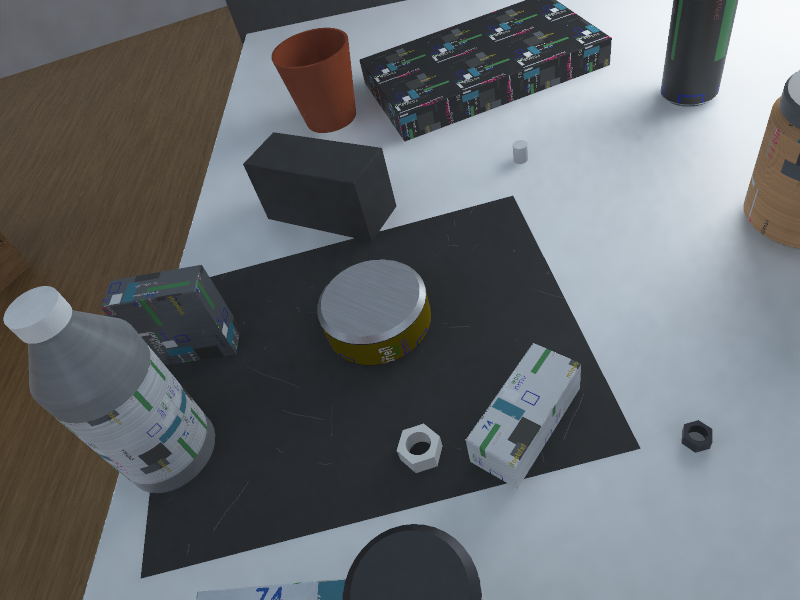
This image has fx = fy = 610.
At what distance from the camera does the box at 322,184 appear? No need to be exact. Tell me briefly.
Answer:
53cm, roughly.
How far back from the lens is the can at 375,312? No need to be exact. Tell me briefly.
Answer:
45cm.
What's the camera's distance to the nut at 417,437? No need to be exact. Tell me briefly.
Answer:
About 41cm from the camera.
which one closer to camera, the cup at 319,81 or the surface at 201,350? Tell me briefly.
Answer:
The surface at 201,350 sits closer.
Camera-to-surface at 412,270 range? No need to be exact. Tell me briefly.
Answer:
Maybe 48cm.
